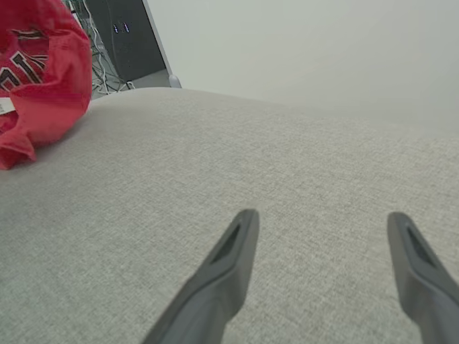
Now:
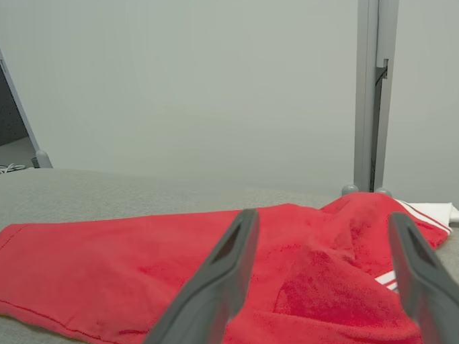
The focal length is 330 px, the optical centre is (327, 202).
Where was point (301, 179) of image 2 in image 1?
[448, 121]
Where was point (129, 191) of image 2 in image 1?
[238, 115]
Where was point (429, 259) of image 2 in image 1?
on the gripper
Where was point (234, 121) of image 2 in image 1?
[370, 40]
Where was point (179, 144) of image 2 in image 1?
[302, 69]
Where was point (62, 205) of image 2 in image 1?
[163, 126]
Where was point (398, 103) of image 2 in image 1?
out of view
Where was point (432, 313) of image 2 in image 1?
on the gripper
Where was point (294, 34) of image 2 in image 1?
out of view
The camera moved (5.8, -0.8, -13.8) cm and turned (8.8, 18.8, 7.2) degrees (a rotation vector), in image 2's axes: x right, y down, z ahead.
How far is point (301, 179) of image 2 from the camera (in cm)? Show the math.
Match in image 1: (448, 121)
Lens distortion: small
With the camera's turn undone = (448, 121) rotated by (-8.8, -18.8, -7.2) degrees = (326, 170)
Shift in x = 326 − 301 = 25 px
Pixels from centre = 326 − 327 = -1 px
Depth = (focal length × move right − pixels from centre × move ahead) ÷ shift = (330 × 5.8 − (-1) × (-13.8)) ÷ 25 = (1914 − 13.8) ÷ 25 = 1900.2 ÷ 25 = 76.0 cm
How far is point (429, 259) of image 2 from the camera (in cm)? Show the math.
Match in image 1: it moves with the camera, so can't triangulate
Depth by eye ≈ 8.7 cm
